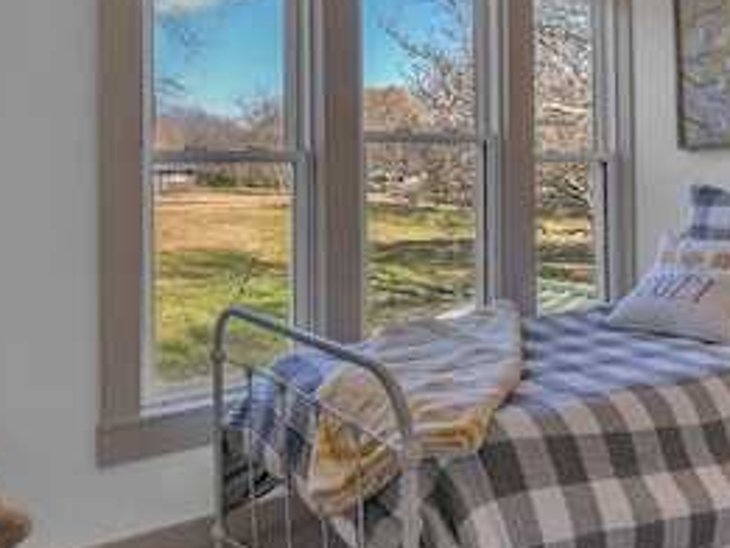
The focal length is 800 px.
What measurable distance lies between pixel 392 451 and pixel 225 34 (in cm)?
172

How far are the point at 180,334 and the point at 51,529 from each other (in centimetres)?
67

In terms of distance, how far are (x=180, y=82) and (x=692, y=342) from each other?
1.92 meters

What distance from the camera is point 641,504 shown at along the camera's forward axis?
1.81 meters

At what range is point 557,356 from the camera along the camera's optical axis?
244 cm

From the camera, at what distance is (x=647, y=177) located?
3655 millimetres

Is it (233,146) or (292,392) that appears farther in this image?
(233,146)

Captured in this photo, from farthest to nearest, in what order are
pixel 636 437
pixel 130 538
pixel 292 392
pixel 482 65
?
pixel 482 65, pixel 130 538, pixel 292 392, pixel 636 437

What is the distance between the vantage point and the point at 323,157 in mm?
2914

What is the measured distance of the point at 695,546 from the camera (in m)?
1.86

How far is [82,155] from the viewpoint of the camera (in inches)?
100.0

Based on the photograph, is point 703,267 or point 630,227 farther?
point 630,227

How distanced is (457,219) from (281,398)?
1371 mm

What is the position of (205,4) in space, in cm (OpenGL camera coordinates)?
(-54, 95, -276)

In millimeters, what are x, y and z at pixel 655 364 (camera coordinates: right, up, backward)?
(845, -256, -2266)

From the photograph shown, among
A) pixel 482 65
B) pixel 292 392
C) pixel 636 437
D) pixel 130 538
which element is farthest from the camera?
pixel 482 65

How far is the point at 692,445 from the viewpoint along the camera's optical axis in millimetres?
1967

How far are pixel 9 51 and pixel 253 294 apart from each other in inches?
43.9

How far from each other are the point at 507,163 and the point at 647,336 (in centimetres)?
103

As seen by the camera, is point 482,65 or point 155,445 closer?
point 155,445

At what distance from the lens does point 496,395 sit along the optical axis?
190cm

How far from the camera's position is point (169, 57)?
2.73 m

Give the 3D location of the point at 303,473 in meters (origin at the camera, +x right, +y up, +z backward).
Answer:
(-0.14, -0.50, -2.15)
